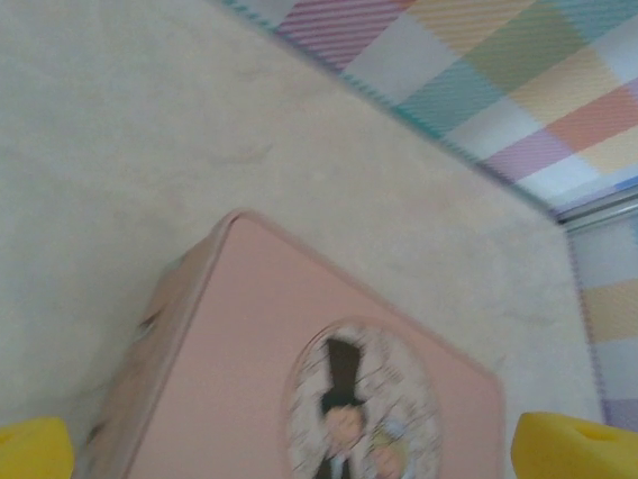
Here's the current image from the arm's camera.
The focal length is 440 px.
Measure the gap from the fingertips to the pink tin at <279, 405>. Reply in plain English. From the end effector fingertips to the pink tin it is 11.7 centimeters.
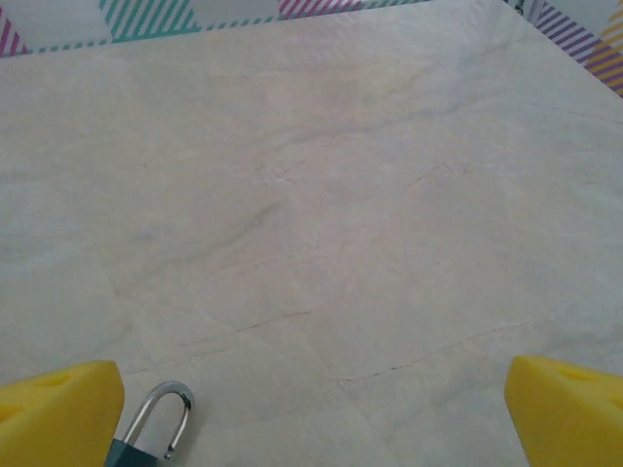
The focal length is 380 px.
Measure the gap from the fingertips to the metal hasp at <171, 386>. Reply in plain English. From the end effector fingertips to the metal hasp at <171, 386> it is 8.1 centimeters.
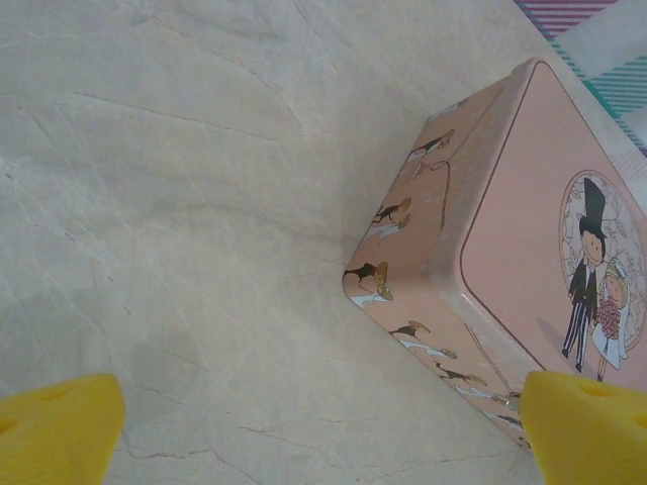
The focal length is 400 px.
Measure the gap from the fingertips to the cartoon couple at <608, 312>. Reply in plain English. From the end effector fingertips to the cartoon couple at <608, 312> it is 22.9 centimeters.
